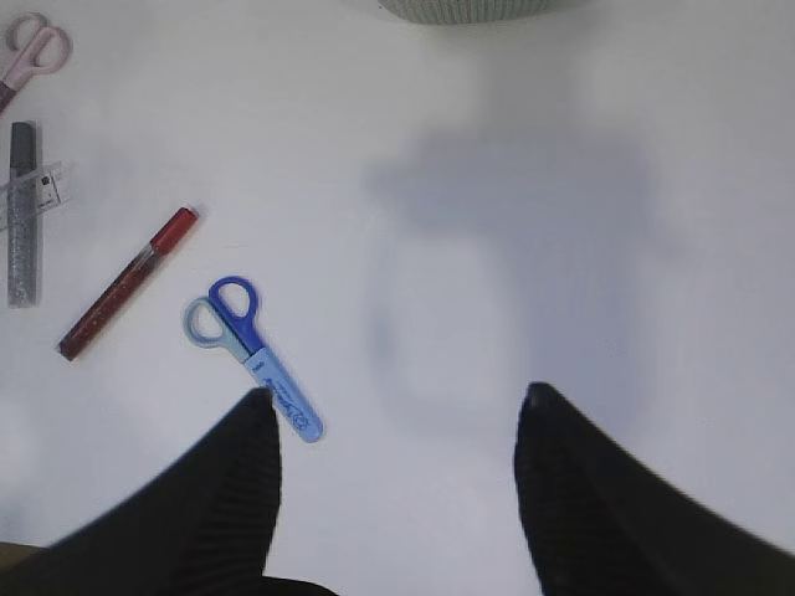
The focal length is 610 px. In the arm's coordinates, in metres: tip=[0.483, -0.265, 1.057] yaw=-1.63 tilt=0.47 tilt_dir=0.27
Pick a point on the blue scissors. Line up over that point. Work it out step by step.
Blue scissors: pixel (247, 353)
Where the gripper would land: (455, 318)
Error right in the image ~ -0.135 m
Error up in the image ~ -0.022 m
Image right, in the arm's axes = (cos(yaw), sin(yaw)) = (cos(-1.63), sin(-1.63)) = (-0.059, -0.998)
Image up, in the arm's axes = (-sin(yaw), cos(yaw)) = (0.998, -0.059)
Move = error right * image right + error up * image up = -0.135 * (-0.059, -0.998) + (-0.022) * (0.998, -0.059) = (-0.014, 0.136) m
New position = tip + move = (0.483, -0.265) + (-0.014, 0.136) = (0.469, -0.129) m
Distance to move = sqrt((-0.014)**2 + 0.136**2) = 0.137 m
Lined up before moving (within 0.02 m)? 0.137 >= 0.02, so no
